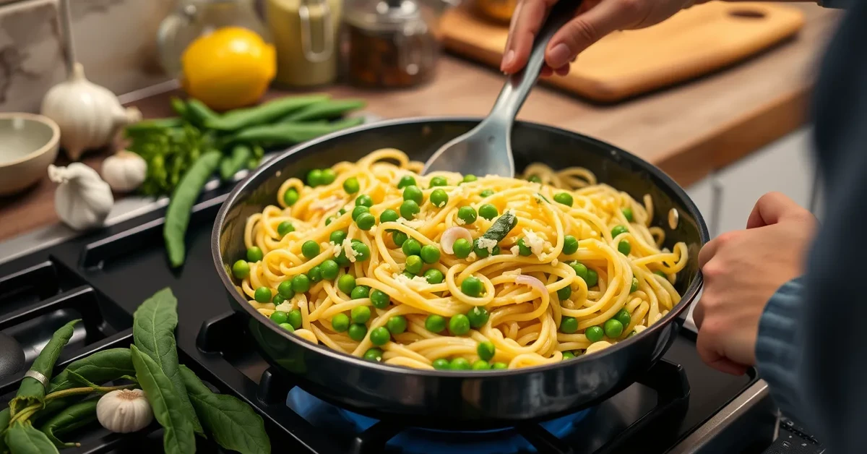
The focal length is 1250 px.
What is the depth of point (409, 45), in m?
1.11
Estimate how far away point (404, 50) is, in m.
1.11
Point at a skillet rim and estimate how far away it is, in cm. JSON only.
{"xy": [436, 372], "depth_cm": 63.8}
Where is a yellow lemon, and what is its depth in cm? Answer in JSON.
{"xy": [228, 68], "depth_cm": 102.4}
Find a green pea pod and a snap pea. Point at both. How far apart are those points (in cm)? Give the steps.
Green pea pod: pixel (291, 132), depth ≈ 99.5 cm
Snap pea: pixel (261, 113), depth ≈ 101.0 cm
Gap in the image plane ≈ 3.0 cm
Depth gap = 101.0 − 99.5 = 1.5 cm
Straight-line distance = √(gap in the image plane² + depth gap²) = √(3.0² + 1.5²) = 3.4 cm
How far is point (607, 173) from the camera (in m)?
0.84
